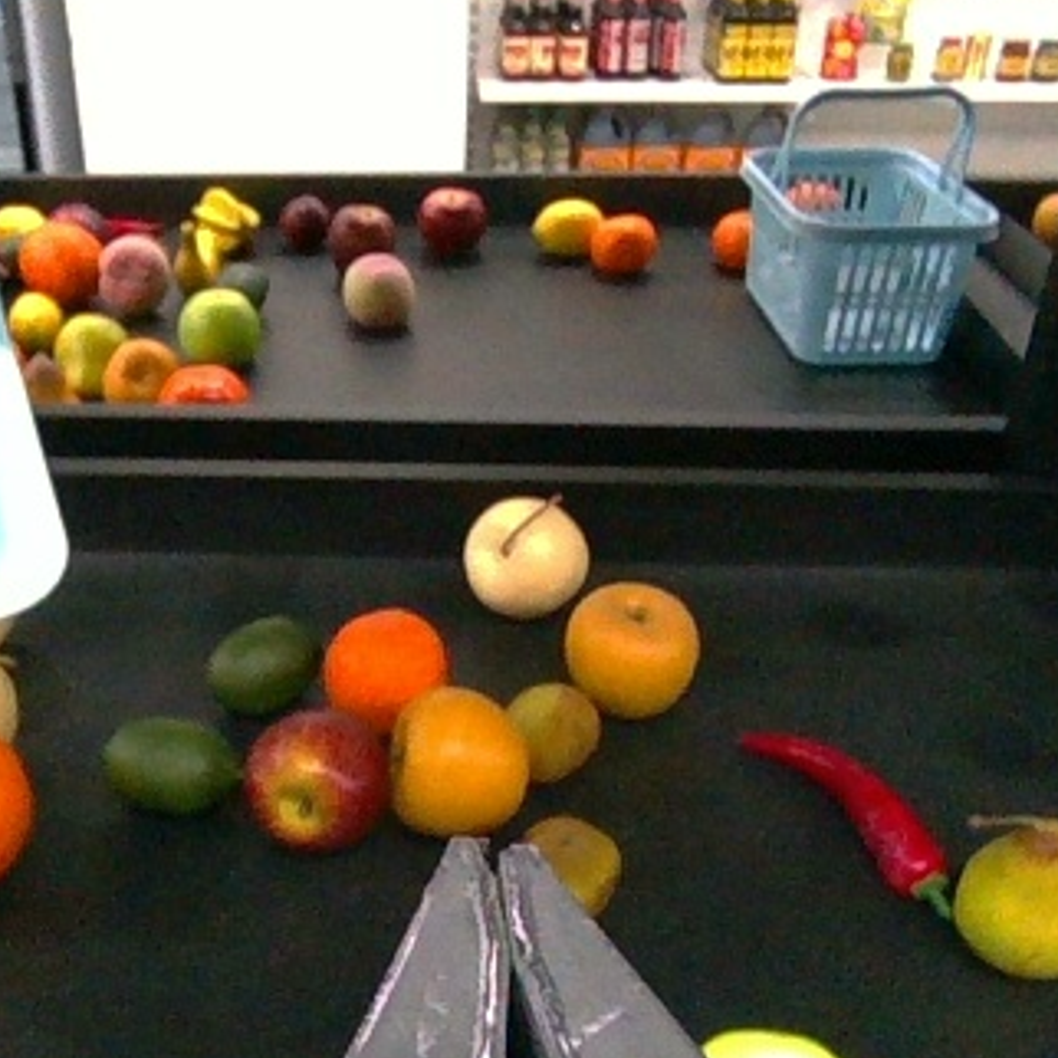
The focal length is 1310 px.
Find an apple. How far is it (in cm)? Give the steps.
Position in the image: (317, 773)
Opposite edges: (244, 780), (389, 780)
Apparent span = 389 - 244 = 145 px
Real span: about 8.0 cm
Depth = focal length * real span / apparent span = 1310 * 8.0 / 145 = 72.3 cm
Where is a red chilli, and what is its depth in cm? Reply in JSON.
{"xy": [882, 816], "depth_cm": 74.0}
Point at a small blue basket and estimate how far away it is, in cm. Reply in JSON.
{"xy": [865, 238], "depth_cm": 134.8}
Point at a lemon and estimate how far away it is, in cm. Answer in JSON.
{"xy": [1033, 901], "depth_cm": 64.4}
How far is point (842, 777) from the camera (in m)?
0.78
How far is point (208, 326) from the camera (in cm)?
136.4
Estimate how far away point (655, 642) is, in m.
0.83
